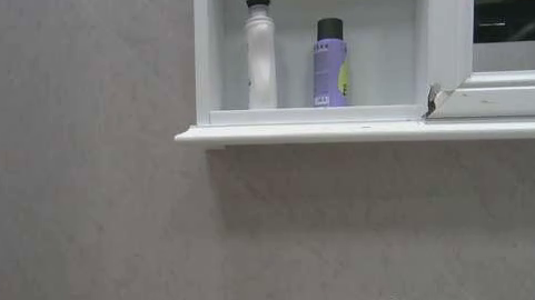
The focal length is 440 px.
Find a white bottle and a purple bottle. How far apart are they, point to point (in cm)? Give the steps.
White bottle: pixel (259, 28), depth ≈ 55.8 cm
Purple bottle: pixel (330, 81), depth ≈ 56.9 cm
Gap in the image plane ≈ 11.4 cm
Depth gap = 56.9 - 55.8 = 1.1 cm
Total distance = √(gap in the image plane² + depth gap²) = √(11.4² + 1.1²) = 11.5 cm
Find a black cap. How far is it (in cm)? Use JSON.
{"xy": [328, 26], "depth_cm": 56.8}
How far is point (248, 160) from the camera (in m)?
0.65
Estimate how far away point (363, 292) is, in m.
0.64
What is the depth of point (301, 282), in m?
0.65
